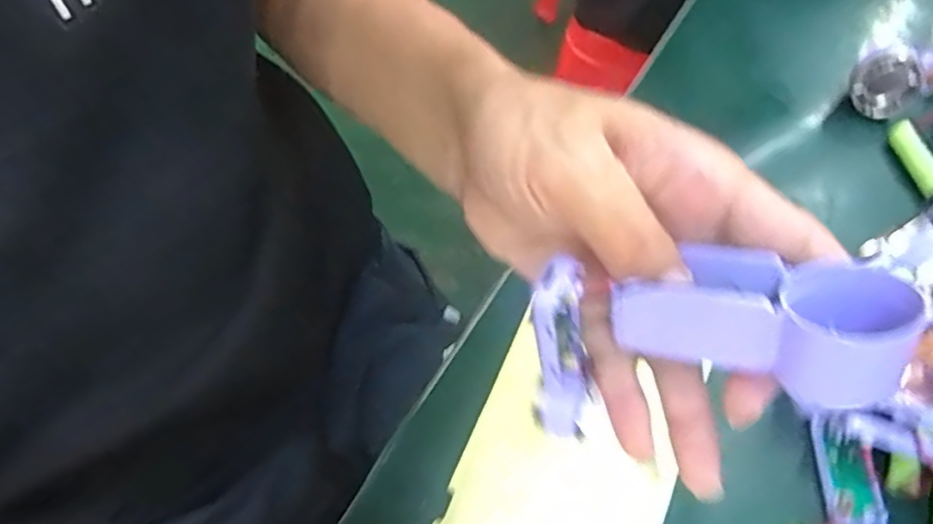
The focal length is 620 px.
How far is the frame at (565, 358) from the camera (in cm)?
23.9
